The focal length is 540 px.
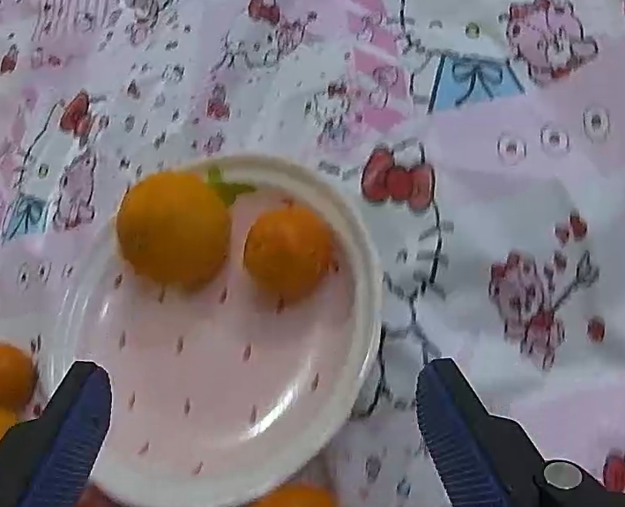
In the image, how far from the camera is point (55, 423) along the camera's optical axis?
8.8 cm

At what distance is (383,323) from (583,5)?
202 millimetres

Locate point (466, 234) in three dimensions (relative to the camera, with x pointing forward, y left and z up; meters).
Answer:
(0.239, -0.070, 0.008)

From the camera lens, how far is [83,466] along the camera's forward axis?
0.306 feet

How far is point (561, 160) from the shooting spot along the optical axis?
0.232m

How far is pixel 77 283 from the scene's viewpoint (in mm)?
315

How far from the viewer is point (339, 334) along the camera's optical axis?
255 millimetres

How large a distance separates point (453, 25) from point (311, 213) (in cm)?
14.3

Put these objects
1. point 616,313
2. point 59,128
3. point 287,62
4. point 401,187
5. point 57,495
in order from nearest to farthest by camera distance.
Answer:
point 57,495 < point 616,313 < point 401,187 < point 287,62 < point 59,128

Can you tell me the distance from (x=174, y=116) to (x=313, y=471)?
0.783 ft

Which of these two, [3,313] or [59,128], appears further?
[59,128]

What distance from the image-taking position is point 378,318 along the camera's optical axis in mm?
229

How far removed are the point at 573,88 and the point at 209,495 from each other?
25.9 cm

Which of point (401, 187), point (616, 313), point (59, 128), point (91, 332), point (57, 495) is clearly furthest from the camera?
point (59, 128)

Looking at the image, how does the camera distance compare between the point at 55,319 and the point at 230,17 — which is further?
the point at 230,17

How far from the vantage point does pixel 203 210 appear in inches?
11.07

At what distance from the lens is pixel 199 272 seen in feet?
0.949

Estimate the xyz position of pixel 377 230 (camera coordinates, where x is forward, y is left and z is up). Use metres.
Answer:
(0.265, -0.032, 0.011)

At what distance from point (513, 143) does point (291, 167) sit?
0.116 metres

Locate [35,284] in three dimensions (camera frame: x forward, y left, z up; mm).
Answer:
(341, 190, -23)

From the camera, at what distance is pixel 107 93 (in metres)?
0.394

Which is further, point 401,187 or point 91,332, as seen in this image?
point 91,332

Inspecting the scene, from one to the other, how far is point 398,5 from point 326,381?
0.232 meters
